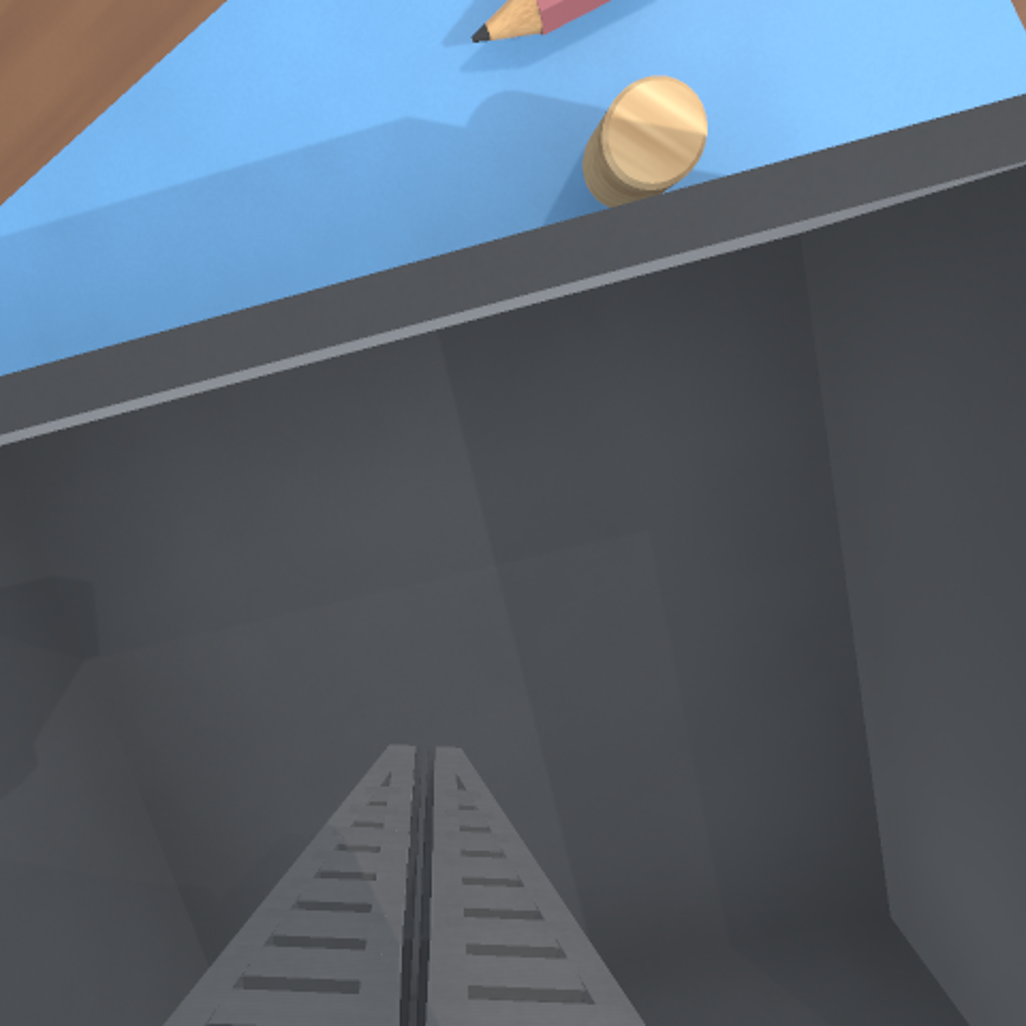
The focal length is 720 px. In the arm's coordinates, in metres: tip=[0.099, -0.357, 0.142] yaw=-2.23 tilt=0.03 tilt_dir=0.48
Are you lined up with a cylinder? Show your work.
Cylinder: pixel (644, 142)
Where the gripper would land: (439, 614)
Gap right in the image: about 0.031 m
Gap up in the image: about 0.094 m
Image right, in the arm's axes = (cos(yaw), sin(yaw)) = (cos(-2.23), sin(-2.23)) = (-0.612, -0.790)
Image up, in the arm's axes = (-sin(yaw), cos(yaw)) = (0.790, -0.612)
Move = gap right * image right + gap up * image up = 0.031 * (-0.612, -0.790) + 0.094 * (0.790, -0.612) = (0.055, -0.082) m
Goal = tip + move = (0.099, -0.357) + (0.055, -0.082) = (0.154, -0.439) m
Distance to move = sqrt(0.055^2 + (-0.082)^2) = 0.099 m
Lined up (within 0.02 m)? 0.099 >= 0.02, so no
